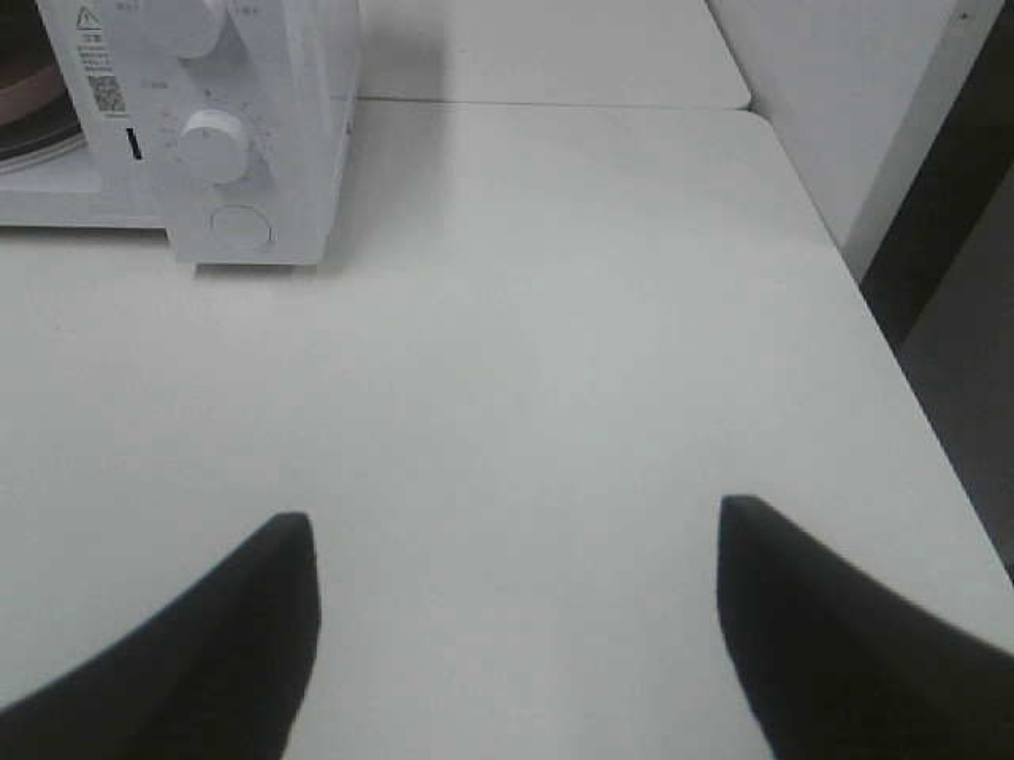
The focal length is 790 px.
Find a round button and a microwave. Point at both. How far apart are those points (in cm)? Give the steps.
Round button: pixel (241, 228), depth: about 48.9 cm
Microwave: pixel (184, 117), depth: about 43.1 cm
Difference across the image: about 5.2 cm
Depth difference = 48.9 - 43.1 = 5.8 cm
Distance = sqrt(difference across the image^2 + depth difference^2) = sqrt(5.2^2 + 5.8^2) = 7.8 cm
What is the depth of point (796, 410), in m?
0.466
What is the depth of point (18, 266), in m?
0.519
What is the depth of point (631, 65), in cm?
74.7
